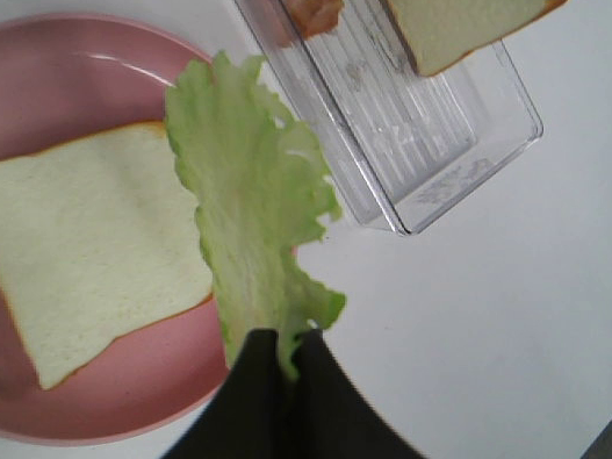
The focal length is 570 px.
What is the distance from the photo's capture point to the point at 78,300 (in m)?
0.270

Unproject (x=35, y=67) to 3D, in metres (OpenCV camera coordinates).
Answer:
(-0.135, -0.081, 0.281)

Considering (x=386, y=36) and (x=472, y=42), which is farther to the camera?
(x=386, y=36)

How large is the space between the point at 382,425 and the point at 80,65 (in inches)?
10.57

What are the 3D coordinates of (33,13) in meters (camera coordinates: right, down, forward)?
(-0.141, -0.112, 0.291)

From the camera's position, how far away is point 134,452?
0.303 m

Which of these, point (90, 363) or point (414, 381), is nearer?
point (90, 363)

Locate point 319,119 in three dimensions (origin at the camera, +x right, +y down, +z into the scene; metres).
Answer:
(0.009, -0.068, 0.354)

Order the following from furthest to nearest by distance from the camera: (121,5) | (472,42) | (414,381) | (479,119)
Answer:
(479,119) → (414,381) → (472,42) → (121,5)

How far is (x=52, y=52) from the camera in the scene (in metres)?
0.282

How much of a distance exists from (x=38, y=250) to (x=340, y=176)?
0.607 feet

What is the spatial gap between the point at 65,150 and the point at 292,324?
0.203m

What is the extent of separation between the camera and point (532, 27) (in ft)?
1.488

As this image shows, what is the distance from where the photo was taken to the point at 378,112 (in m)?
0.383

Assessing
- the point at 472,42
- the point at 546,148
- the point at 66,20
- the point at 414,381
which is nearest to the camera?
the point at 66,20

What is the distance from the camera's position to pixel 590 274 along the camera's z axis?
470 mm

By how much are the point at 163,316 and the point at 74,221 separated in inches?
2.51

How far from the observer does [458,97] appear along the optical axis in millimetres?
414

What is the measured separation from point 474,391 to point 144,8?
32.8cm

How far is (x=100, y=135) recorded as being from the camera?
281 millimetres

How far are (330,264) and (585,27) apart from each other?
30.6 centimetres

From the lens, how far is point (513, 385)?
427mm

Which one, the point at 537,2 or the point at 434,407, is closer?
the point at 537,2
